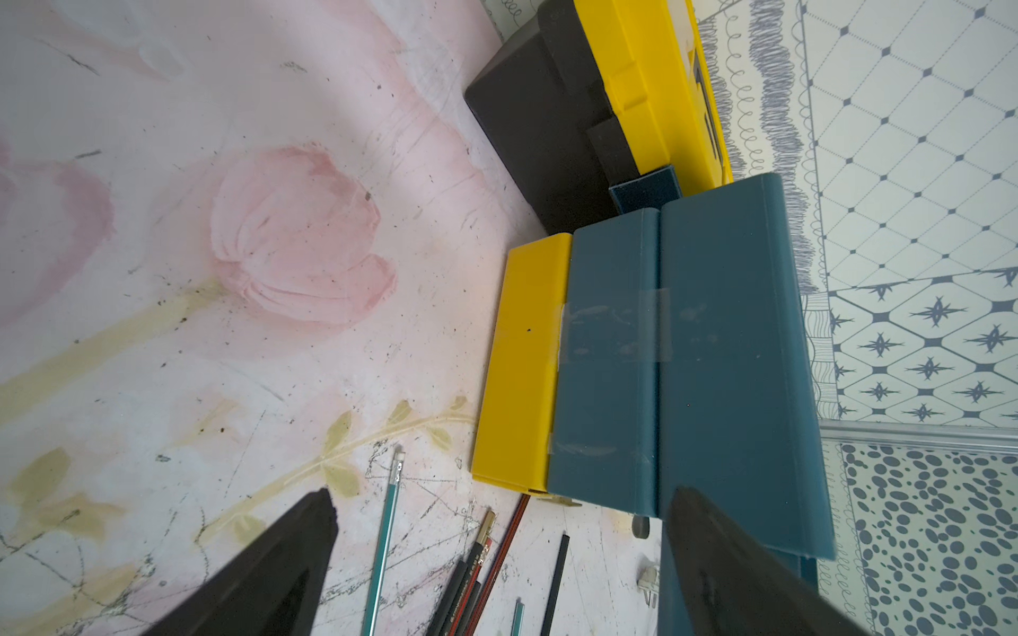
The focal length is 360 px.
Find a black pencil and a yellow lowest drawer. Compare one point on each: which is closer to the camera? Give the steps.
Black pencil: at (563, 546), depth ≈ 38.8 cm
Yellow lowest drawer: at (517, 407), depth ≈ 28.1 cm
Comparison: 28.1 < 38.8
Closer to the camera: yellow lowest drawer
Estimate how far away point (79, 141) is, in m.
0.155
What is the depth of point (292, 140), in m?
0.223
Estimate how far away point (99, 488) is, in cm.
14.8
